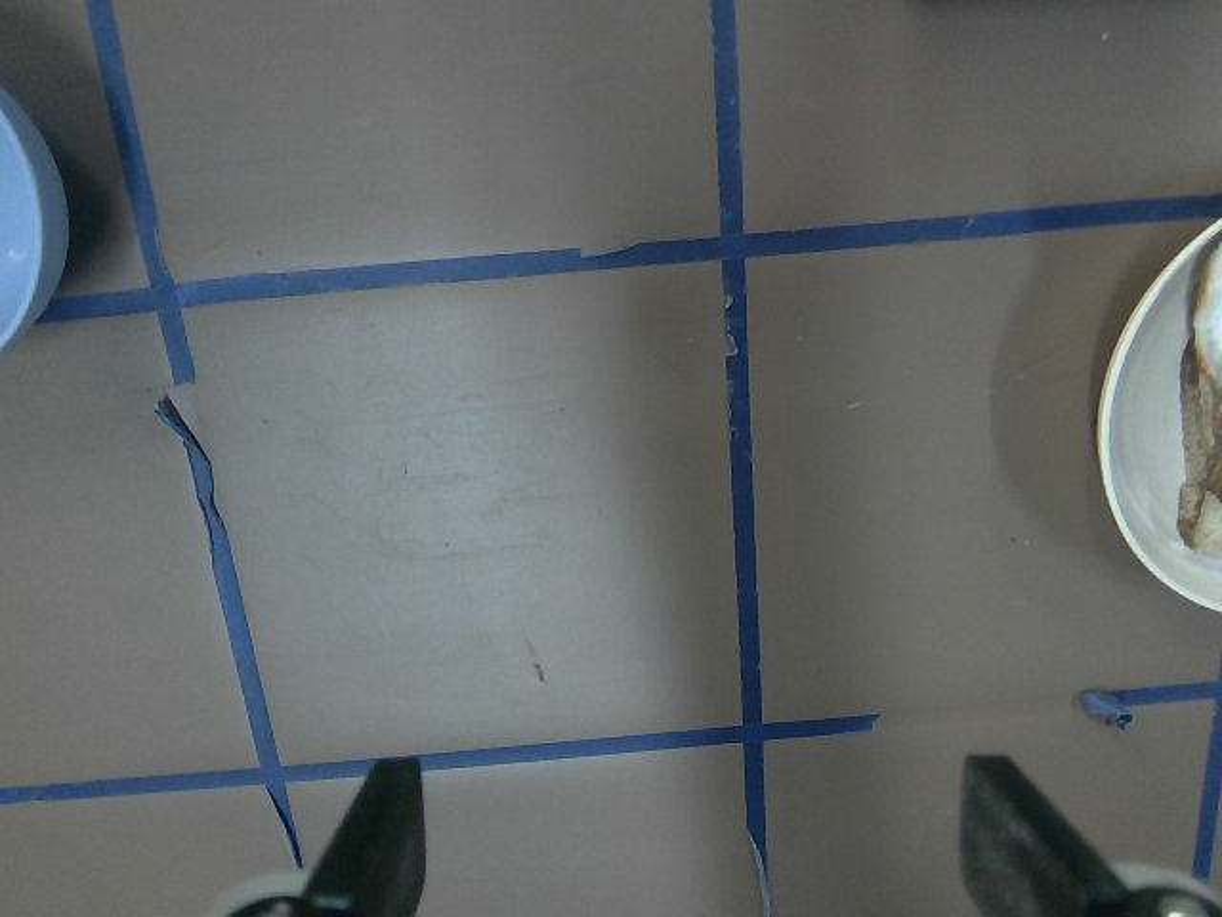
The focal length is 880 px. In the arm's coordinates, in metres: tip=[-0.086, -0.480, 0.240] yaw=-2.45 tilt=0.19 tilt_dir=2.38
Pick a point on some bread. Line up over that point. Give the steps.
Bread: pixel (1194, 511)
Spot straight below the gripper: (631, 433)
Offset right in the image ≈ 0.253 m
Offset up in the image ≈ -0.037 m
Image right, in the arm's axes = (cos(yaw), sin(yaw)) = (cos(-2.45), sin(-2.45)) = (-0.770, -0.638)
Image up, in the arm's axes = (-sin(yaw), cos(yaw)) = (0.638, -0.770)
Move = offset right × image right + offset up × image up = 0.253 × (-0.770, -0.638) + (-0.037) × (0.638, -0.770) = (-0.218, -0.133) m
Target = tip + move = (-0.086, -0.480) + (-0.218, -0.133) = (-0.304, -0.613) m
Distance to move = √((-0.218)² + (-0.133)²) = 0.255 m
Already lined up (within 0.02 m)? 0.255 ≥ 0.02, so no
